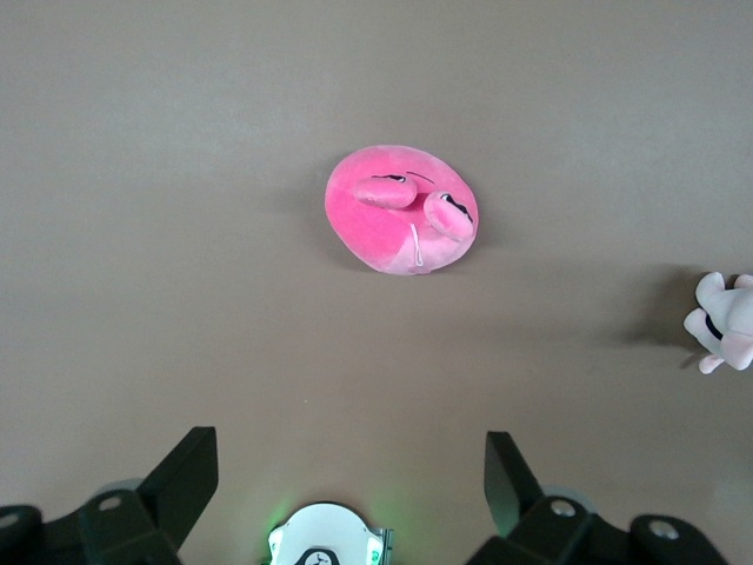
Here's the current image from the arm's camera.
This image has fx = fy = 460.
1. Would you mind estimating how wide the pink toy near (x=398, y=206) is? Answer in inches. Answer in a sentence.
The real-world width of the pink toy near (x=398, y=206) is close to 6.9 inches.
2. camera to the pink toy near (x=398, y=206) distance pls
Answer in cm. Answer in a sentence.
The distance between the lens and the pink toy near (x=398, y=206) is 45.2 centimetres.
